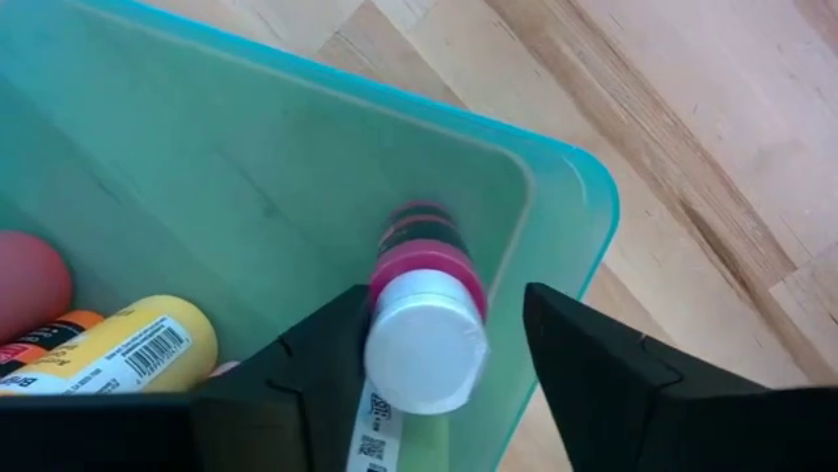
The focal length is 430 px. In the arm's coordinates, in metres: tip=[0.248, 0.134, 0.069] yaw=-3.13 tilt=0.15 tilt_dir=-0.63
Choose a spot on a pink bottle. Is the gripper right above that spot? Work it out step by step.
Pink bottle: pixel (422, 327)
Going straight down, the gripper lands at: (457, 303)
Gap right in the picture ~ -0.007 m
Gap up in the picture ~ 0.003 m
Picture right, in the arm's axes = (cos(yaw), sin(yaw)) = (cos(-3.13), sin(-3.13)) = (-1.000, -0.012)
Picture up, in the arm's axes = (-sin(yaw), cos(yaw)) = (0.012, -1.000)
Move = gap right * picture right + gap up * picture up = -0.007 * (-1.000, -0.012) + 0.003 * (0.012, -1.000) = (0.007, -0.003) m
Goal = tip + move = (0.248, 0.134) + (0.007, -0.003) = (0.255, 0.131) m
Length of the move = sqrt(0.007**2 + (-0.003)**2) = 0.008 m
Lined up (within 0.02 m)? 0.008 < 0.02, so yes
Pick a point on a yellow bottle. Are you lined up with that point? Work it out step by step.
Yellow bottle: pixel (125, 348)
Going straight down, the gripper lands at: (457, 303)
Gap right in the picture ~ -0.123 m
Gap up in the picture ~ -0.039 m
Picture right, in the arm's axes = (cos(yaw), sin(yaw)) = (cos(-3.13), sin(-3.13)) = (-1.000, -0.012)
Picture up, in the arm's axes = (-sin(yaw), cos(yaw)) = (0.012, -1.000)
Move = gap right * picture right + gap up * picture up = -0.123 * (-1.000, -0.012) + (-0.039) * (0.012, -1.000) = (0.123, 0.040) m
Goal = tip + move = (0.248, 0.134) + (0.123, 0.040) = (0.371, 0.174) m
Length of the move = sqrt(0.123**2 + 0.040**2) = 0.129 m
Lined up (within 0.02 m)? 0.129 >= 0.02, so no
